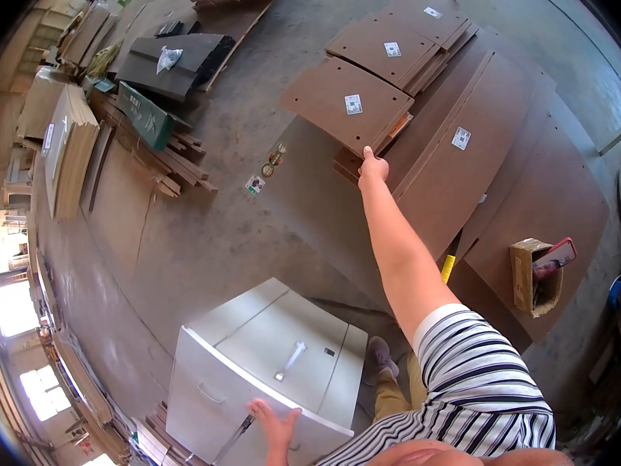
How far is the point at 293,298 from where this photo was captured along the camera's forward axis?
106.1cm

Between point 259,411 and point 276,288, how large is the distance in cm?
60.5

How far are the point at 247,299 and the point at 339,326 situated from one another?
44.2 cm

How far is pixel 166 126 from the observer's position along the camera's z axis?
118.8 cm

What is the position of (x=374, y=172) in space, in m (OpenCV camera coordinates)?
(0.136, -0.130, 0.487)

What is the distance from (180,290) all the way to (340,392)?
1.31m

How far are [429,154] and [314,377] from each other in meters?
0.72

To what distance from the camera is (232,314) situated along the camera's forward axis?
755 mm

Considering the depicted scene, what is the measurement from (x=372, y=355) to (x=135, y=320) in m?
2.05

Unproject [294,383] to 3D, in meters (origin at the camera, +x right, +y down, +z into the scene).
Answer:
(-0.047, 0.429, 0.581)

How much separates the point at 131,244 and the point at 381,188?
2.06 m

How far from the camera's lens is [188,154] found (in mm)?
1317

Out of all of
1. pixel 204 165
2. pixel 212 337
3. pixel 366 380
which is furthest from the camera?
pixel 204 165

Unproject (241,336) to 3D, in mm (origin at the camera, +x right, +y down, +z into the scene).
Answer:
(-217, 322, 674)

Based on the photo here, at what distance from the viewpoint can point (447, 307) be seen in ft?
0.78

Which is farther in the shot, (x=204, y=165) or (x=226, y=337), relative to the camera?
(x=204, y=165)

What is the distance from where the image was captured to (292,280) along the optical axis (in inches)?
48.17

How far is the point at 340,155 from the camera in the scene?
67.6 cm

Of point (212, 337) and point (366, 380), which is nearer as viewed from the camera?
point (212, 337)

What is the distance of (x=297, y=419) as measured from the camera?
472mm

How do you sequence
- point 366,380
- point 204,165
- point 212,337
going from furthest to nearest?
1. point 204,165
2. point 366,380
3. point 212,337

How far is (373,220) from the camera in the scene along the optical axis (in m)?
0.43
